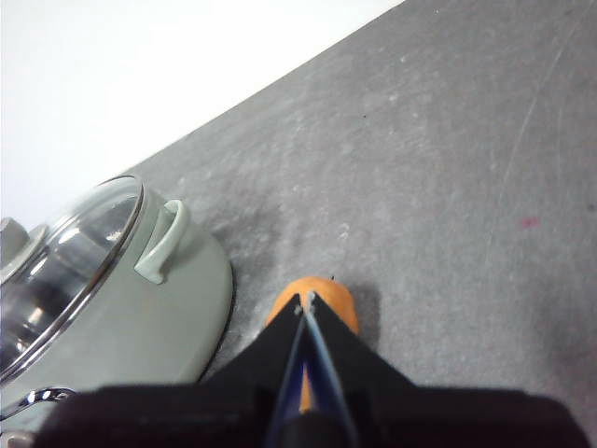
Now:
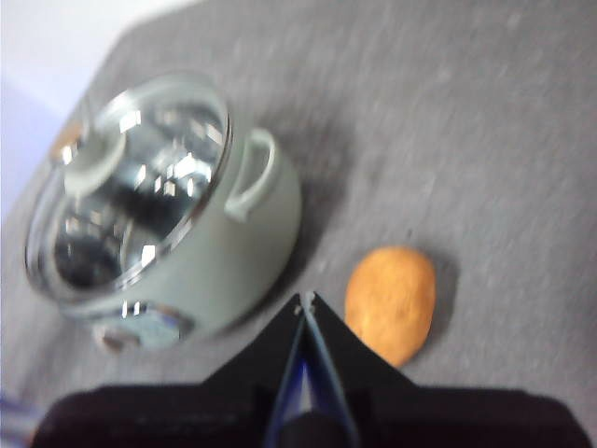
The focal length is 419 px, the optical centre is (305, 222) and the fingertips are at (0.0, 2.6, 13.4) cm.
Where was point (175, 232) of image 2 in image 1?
[76, 302]
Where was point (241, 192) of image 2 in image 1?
[153, 251]
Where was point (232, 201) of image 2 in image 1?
[143, 258]
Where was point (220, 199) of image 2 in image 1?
[131, 259]
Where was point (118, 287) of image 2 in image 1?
[18, 367]
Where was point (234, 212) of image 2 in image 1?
[146, 269]
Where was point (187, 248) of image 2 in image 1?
[93, 311]
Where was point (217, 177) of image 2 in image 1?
[126, 238]
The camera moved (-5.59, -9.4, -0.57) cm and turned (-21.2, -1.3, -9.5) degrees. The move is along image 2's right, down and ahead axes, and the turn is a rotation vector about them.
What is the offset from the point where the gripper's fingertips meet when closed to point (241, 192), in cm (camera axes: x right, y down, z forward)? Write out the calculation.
In image 1: (153, 251)
Lens distortion: small
With the camera's turn undone = (153, 251) rotated by (21.2, 1.3, 9.5) degrees = (166, 66)
Shift in y = 66 − 192 = -126 px
Pixels from centre = 66 − 222 = -156 px
Depth = (focal length × move down − pixels from centre × move ahead) ÷ shift = (419 × (-9.4) − (-156) × (-0.57)) ÷ (-126) = (-3938.6 − 88.92) ÷ (-126) = -4027.52 ÷ (-126) = 32.0 cm
Right of the camera = (x − centre x) × depth ÷ focal length = (241 − 305) × 32.0 ÷ 419 = -4.9 cm
Down from the camera = (y − centre y) × depth ÷ focal length = (192 − 222) × 32.0 ÷ 419 = -2.3 cm
Offset = (right, down, depth) − fingertips = (-4.9, -2.3, 32.0) − (0.0, 2.6, 13.4) = (-4.9, -4.9, 18.6) cm
Between the fingers? no
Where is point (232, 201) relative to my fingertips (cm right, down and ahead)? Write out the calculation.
In image 1: (143, 258)
Lens distortion: small
With the camera's turn undone = (143, 258) rotated by (21.2, 1.3, 9.5) degrees = (156, 72)
Shift in y = 72 − 201 = -129 px
Pixels from centre = 72 − 222 = -150 px
Depth = (focal length × move down − pixels from centre × move ahead) ÷ shift = (419 × (-9.4) − (-150) × (-0.57)) ÷ (-129) = (-3938.6 − 85.5) ÷ (-129) = -4024.1 ÷ (-129) = 31.2 cm
Right of the camera = (x − centre x) × depth ÷ focal length = (232 − 305) × 31.2 ÷ 419 = -5.4 cm
Down from the camera = (y − centre y) × depth ÷ focal length = (201 − 222) × 31.2 ÷ 419 = -1.6 cm
Offset = (right, down, depth) − fingertips = (-5.4, -1.6, 31.2) − (0.0, 2.6, 13.4) = (-5.4, -4.2, 17.8) cm
Between the fingers? no
